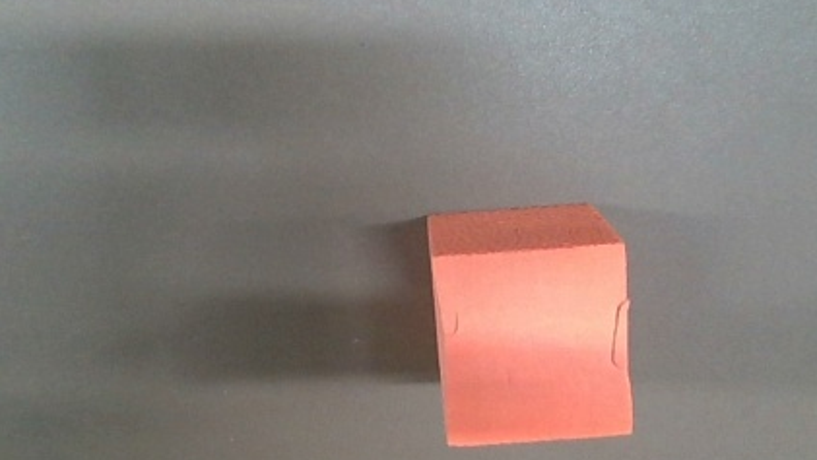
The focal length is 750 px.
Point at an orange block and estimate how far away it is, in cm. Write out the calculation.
Pixel: (530, 280)
Edges: (437, 331), (625, 318)
Size in pixels = sqrt((625 - 437)**2 + (331 - 318)**2) = 188 px
Real size ~ 5.6 cm
Depth = focal length * real size / size in pixels = 750 * 5.6 / 188 = 22.3 cm
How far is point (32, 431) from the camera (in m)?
0.305
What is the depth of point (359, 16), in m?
0.259
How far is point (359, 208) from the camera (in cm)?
27.9
